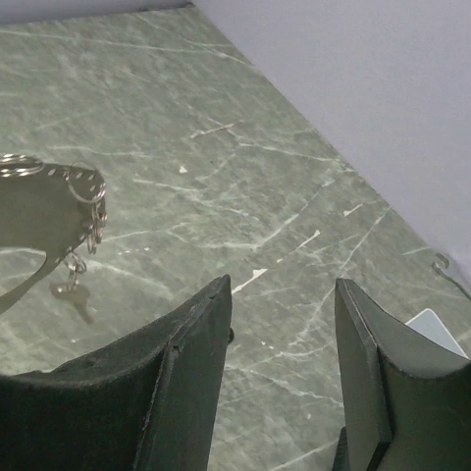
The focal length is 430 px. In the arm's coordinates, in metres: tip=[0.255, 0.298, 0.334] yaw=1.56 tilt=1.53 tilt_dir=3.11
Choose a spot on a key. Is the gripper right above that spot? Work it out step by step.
Key: at (78, 294)
Going straight down, the gripper lands at: (161, 452)
Gap right in the image ≈ -0.111 m
Gap up in the image ≈ 0.138 m
Image right, in the arm's axes = (cos(yaw), sin(yaw)) = (cos(1.56), sin(1.56)) = (0.011, 1.000)
Image up, in the arm's axes = (-sin(yaw), cos(yaw)) = (-1.000, 0.011)
Move = gap right × image right + gap up × image up = -0.111 × (0.011, 1.000) + 0.138 × (-1.000, 0.011) = (-0.139, -0.109) m
Target = tip + move = (0.255, 0.298) + (-0.139, -0.109) = (0.116, 0.189) m
Distance to move = √((-0.139)² + (-0.109)²) = 0.177 m
Lined up (within 0.02 m)? 0.177 ≥ 0.02, so no
